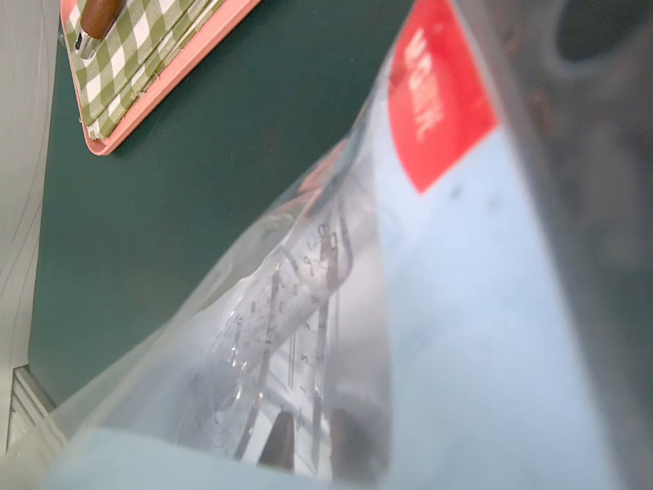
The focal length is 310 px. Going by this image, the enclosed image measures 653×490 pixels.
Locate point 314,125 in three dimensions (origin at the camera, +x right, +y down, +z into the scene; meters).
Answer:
(-0.010, -0.082, 0.234)

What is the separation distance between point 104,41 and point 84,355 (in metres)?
0.361

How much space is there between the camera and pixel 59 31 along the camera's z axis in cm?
41.0

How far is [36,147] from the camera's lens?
0.426m

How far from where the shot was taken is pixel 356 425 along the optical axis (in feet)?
0.722

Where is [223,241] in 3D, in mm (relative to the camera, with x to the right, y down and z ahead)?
(-93, -3, 275)

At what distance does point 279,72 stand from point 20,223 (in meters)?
0.468

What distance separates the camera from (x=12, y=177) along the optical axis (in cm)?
41.1

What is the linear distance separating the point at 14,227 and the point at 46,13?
0.917ft

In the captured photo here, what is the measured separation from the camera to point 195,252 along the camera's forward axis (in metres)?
0.293

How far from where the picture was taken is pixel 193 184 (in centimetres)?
29.4

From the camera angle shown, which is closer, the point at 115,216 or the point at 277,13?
the point at 277,13

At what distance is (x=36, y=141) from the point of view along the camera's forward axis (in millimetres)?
424

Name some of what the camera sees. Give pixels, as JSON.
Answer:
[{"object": "clear ruler", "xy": [305, 328]}]

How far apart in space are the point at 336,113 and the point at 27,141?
47.3 centimetres

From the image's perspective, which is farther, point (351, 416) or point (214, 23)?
point (214, 23)

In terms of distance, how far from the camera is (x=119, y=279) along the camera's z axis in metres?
0.352

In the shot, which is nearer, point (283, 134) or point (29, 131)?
point (283, 134)
